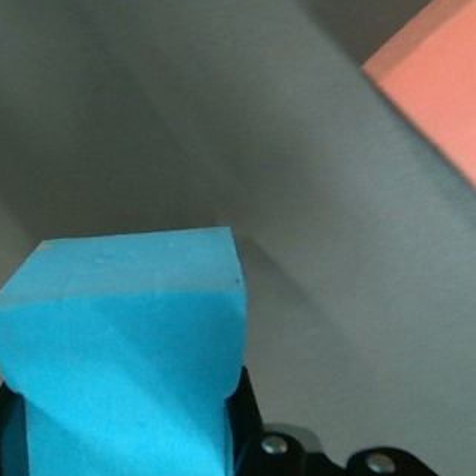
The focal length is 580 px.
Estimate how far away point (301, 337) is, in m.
0.208
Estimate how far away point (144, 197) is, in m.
0.209
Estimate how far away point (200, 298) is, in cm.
13.0
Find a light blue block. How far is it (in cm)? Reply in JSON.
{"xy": [114, 332], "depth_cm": 13.3}
